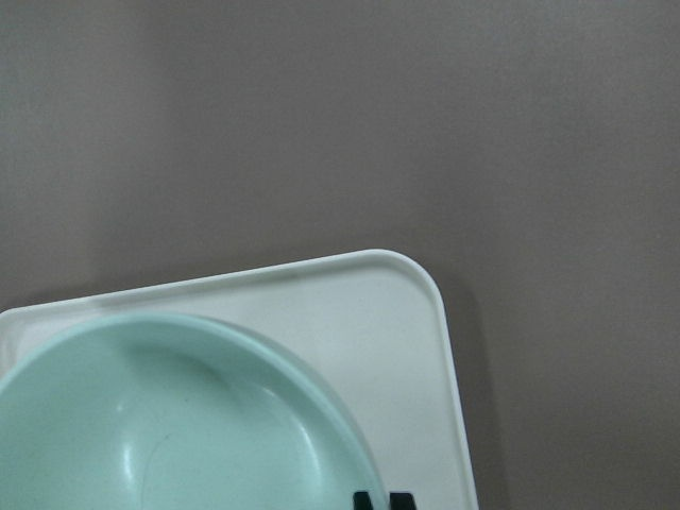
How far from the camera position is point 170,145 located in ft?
0.980

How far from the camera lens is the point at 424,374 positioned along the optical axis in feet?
0.858

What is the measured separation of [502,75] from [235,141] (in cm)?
15.0

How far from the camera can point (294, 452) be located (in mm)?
213

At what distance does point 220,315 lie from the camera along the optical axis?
0.957 feet

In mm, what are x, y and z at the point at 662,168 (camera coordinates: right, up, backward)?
(151, 40, -230)

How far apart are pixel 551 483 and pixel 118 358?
0.716ft

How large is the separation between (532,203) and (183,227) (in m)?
0.199

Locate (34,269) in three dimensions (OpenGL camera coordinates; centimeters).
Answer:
(-20.6, -1.1, -32.9)

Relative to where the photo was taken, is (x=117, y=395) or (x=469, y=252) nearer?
(x=117, y=395)

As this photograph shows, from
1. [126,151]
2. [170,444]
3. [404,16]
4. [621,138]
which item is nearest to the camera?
[170,444]

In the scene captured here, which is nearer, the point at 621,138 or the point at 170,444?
the point at 170,444

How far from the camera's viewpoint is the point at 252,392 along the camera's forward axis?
8.70 inches

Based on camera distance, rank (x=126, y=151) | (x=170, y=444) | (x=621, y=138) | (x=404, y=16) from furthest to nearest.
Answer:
1. (x=126, y=151)
2. (x=404, y=16)
3. (x=621, y=138)
4. (x=170, y=444)

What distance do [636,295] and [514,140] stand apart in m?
0.095

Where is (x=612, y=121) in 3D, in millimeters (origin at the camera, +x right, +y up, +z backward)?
(130, 63, -235)

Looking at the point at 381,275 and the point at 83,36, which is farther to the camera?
the point at 83,36

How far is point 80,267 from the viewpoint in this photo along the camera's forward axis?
12.58 inches

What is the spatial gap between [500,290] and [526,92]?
0.100 metres

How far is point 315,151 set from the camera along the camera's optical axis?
275mm

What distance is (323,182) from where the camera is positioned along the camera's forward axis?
0.899ft

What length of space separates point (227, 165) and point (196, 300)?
83mm

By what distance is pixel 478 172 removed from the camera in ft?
0.827
